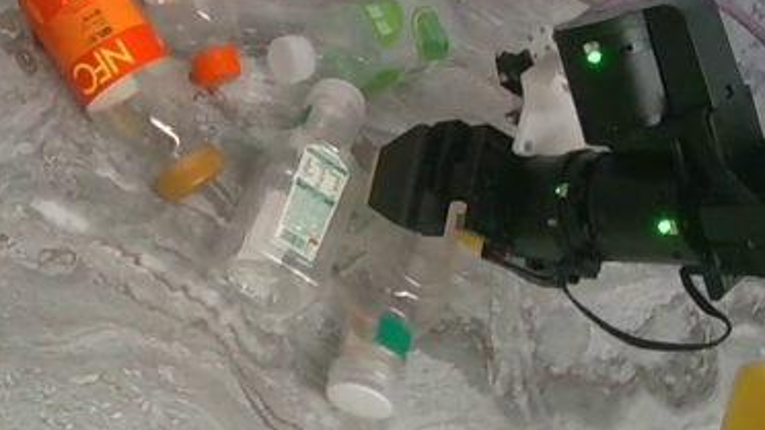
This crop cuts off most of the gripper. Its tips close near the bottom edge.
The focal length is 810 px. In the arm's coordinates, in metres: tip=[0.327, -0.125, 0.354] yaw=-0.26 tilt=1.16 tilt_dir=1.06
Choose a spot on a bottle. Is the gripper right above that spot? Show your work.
Bottle: at (85, 17)
Where the gripper would land: below the image
Offset right in the image ≈ -0.003 m
Offset up in the image ≈ 0.284 m
Image right, in the arm's axes = (cos(yaw), sin(yaw)) = (cos(-0.26), sin(-0.26)) = (0.966, -0.257)
Image up, in the arm's axes = (-sin(yaw), cos(yaw)) = (0.257, 0.966)
Move = offset right * image right + offset up * image up = -0.003 * (0.966, -0.257) + 0.284 * (0.257, 0.966) = (0.070, 0.275) m
Goal = tip + move = (0.327, -0.125) + (0.070, 0.275) = (0.397, 0.150) m
Length of the move = sqrt(0.070^2 + 0.275^2) = 0.284 m
Lined up (within 0.02 m)? 0.284 >= 0.02, so no
